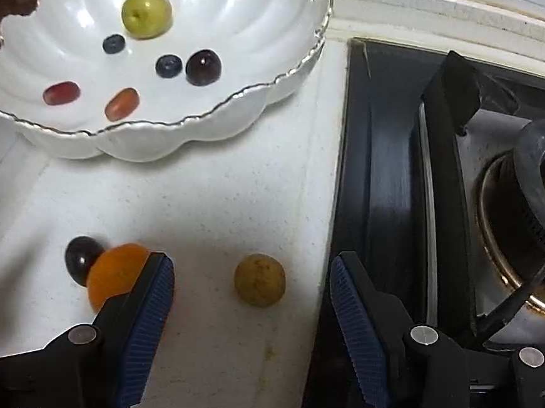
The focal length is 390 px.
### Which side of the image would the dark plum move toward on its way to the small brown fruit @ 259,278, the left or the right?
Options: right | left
right

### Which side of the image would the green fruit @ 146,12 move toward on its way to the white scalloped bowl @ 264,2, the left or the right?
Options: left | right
right

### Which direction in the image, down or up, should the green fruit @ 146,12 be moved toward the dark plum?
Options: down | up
down

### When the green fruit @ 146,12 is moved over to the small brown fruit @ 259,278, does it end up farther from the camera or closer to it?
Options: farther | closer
closer

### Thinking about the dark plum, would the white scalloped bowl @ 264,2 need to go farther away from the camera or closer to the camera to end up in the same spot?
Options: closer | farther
closer

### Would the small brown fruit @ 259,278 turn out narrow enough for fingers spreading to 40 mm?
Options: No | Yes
Yes

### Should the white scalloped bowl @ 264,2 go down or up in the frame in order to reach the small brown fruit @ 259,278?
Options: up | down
down

